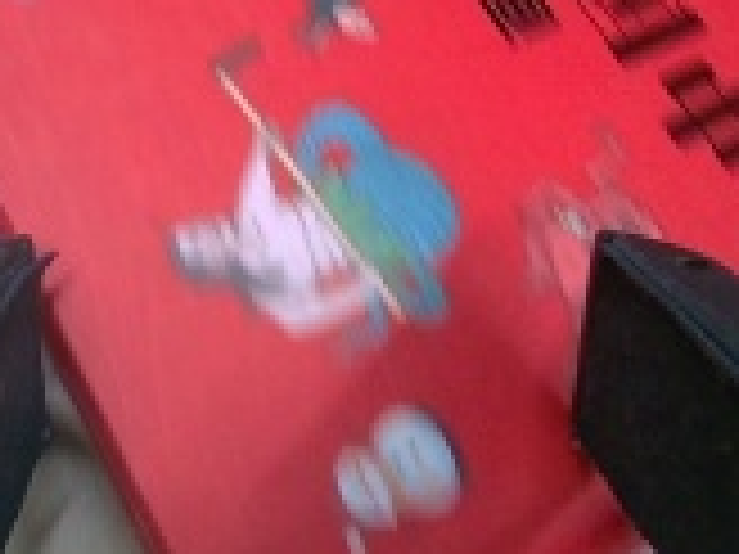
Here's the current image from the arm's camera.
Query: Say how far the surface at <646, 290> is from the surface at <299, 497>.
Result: Best guess: 3.4 centimeters.
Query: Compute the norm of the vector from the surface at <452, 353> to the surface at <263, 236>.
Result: Close to 2.2 centimeters.
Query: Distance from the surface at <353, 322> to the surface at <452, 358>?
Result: Just about 1.0 centimeters.
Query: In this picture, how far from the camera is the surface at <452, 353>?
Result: About 9.8 centimeters from the camera.
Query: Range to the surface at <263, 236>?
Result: The depth is 9.6 centimeters.
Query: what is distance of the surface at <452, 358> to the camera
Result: Its depth is about 9.8 centimeters.
